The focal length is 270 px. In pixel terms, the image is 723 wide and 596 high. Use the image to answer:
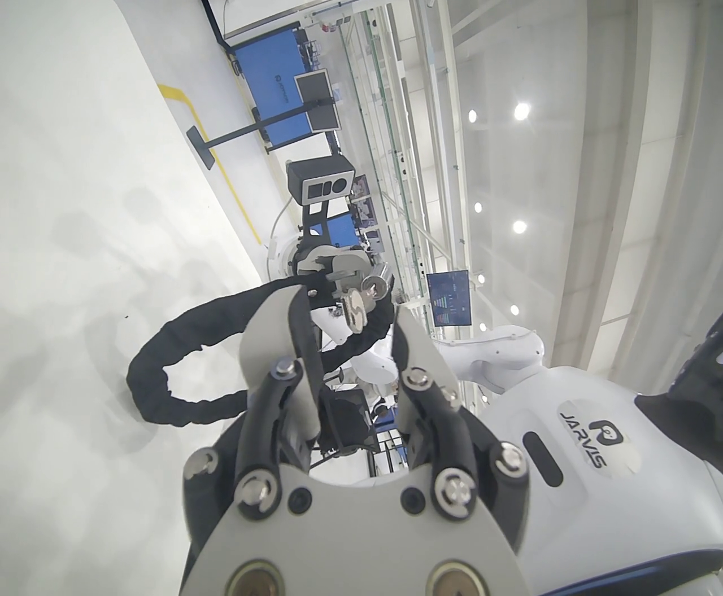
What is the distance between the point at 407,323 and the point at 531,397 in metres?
0.366

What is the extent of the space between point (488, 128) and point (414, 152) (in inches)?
53.89

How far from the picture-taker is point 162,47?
1.768 m

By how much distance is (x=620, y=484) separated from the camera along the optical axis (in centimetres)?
25.5

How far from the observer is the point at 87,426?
20.2cm

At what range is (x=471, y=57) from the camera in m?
4.005

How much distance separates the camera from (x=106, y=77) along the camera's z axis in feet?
1.051

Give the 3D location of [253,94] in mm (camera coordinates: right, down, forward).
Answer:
(-1378, -2850, 3416)

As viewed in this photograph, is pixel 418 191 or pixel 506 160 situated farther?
pixel 418 191

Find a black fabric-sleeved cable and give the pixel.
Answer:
[168, 361]

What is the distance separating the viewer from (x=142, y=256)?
31.5cm

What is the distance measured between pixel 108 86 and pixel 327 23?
4.373m

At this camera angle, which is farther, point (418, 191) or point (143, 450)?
point (418, 191)

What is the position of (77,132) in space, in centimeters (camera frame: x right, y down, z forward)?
(-30.2, -19.2, 26.2)

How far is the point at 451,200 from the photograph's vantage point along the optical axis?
16.610ft

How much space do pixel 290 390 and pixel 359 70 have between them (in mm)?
5934

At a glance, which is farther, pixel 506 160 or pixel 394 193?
pixel 394 193

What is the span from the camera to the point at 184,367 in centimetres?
33.3
